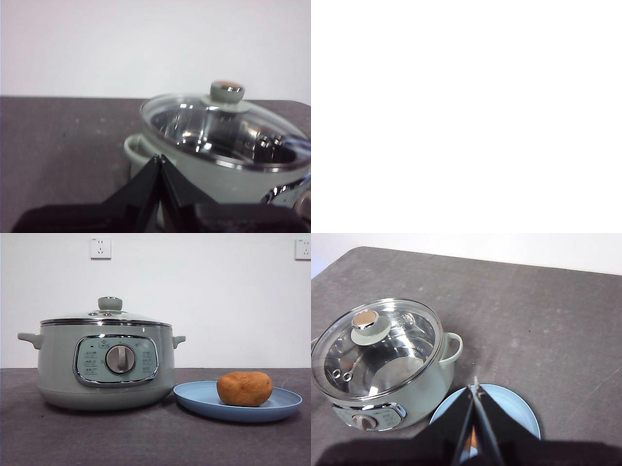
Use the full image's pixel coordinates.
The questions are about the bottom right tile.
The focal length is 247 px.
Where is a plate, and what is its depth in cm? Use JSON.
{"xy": [516, 411], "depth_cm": 47.4}
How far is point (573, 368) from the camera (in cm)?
53.2
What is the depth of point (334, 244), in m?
1.07
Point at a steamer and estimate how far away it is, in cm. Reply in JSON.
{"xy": [388, 394], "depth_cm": 38.2}
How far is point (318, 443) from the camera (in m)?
0.48
